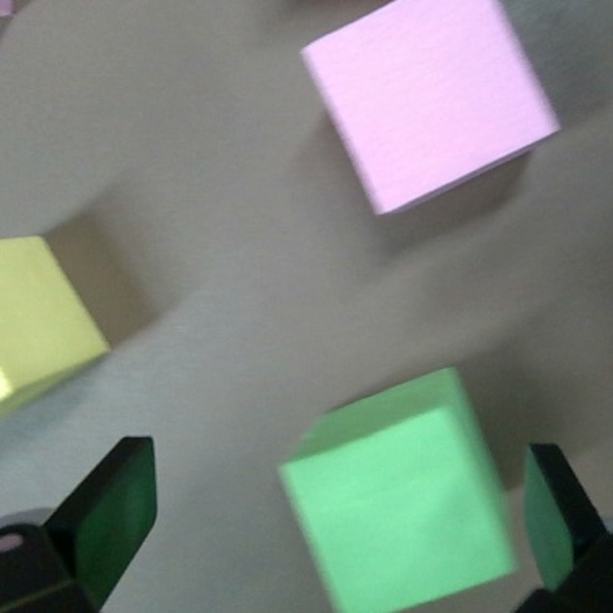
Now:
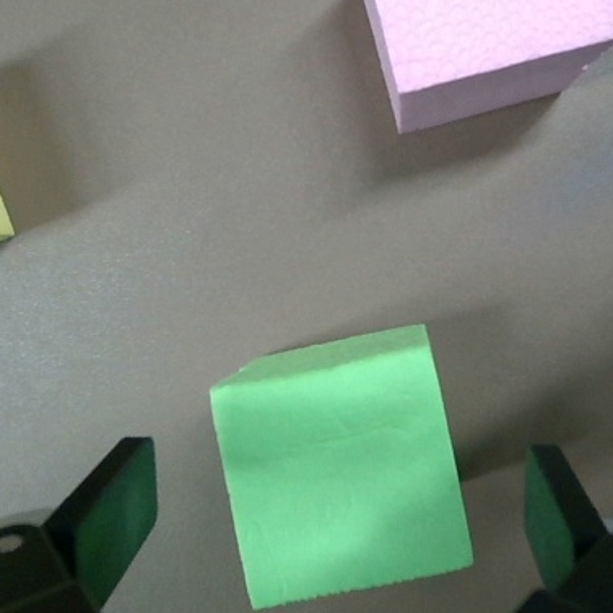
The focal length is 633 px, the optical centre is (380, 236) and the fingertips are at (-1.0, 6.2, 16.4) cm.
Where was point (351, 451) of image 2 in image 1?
[401, 493]
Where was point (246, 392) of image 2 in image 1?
[315, 454]
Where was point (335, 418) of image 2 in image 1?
[385, 469]
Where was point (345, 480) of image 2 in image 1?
[401, 513]
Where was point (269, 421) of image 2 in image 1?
[337, 475]
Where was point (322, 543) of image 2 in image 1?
[391, 567]
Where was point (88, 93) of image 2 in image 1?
[143, 226]
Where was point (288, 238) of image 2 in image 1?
[326, 314]
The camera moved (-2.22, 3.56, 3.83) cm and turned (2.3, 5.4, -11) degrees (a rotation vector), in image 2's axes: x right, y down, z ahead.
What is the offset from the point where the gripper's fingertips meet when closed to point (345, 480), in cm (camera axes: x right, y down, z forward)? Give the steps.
Match in image 1: (401, 513)
Lens distortion: small
With the camera's turn undone = (401, 513) rotated by (-2.3, -5.4, 11) degrees = (284, 538)
Parallax in x = 284 - 345 = -61 px
Pixels from centre = 284 - 380 = -96 px
Depth = (focal length * move right - pixels from centre * move ahead) / parallax = (633 * (-2.22) - (-96) * 3.83) / (-61) = (-1405.26 - (-367.68)) / (-61) = -1037.58 / (-61) = 17.0 cm
Right of the camera = (x - centre x) * depth / focal length = (345 - 380) * 17.0 / 633 = -0.9 cm
Down from the camera = (y - centre y) * depth / focal length = (480 - 236) * 17.0 / 633 = 6.6 cm
Offset = (right, down, depth) - fingertips = (-0.9, 6.6, 17.0) - (-1.0, 6.2, 16.4) = (0.1, 0.4, 0.6) cm
Between the fingers? maybe
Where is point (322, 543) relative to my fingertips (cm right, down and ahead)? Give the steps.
Match in image 1: (391, 567)
Lens distortion: small
With the camera's turn undone = (391, 567) rotated by (-2.3, -5.4, 11) degrees = (263, 593)
Parallax in x = 263 - 322 = -59 px
Pixels from centre = 263 - 380 = -117 px
Depth = (focal length * move right - pixels from centre * move ahead) / parallax = (633 * (-2.22) - (-117) * 3.83) / (-59) = (-1405.26 - (-448.11)) / (-59) = -957.15 / (-59) = 16.2 cm
Right of the camera = (x - centre x) * depth / focal length = (322 - 380) * 16.2 / 633 = -1.5 cm
Down from the camera = (y - centre y) * depth / focal length = (543 - 236) * 16.2 / 633 = 7.9 cm
Offset = (right, down, depth) - fingertips = (-1.5, 7.9, 16.2) - (-1.0, 6.2, 16.4) = (-0.5, 1.7, -0.2) cm
Between the fingers? maybe
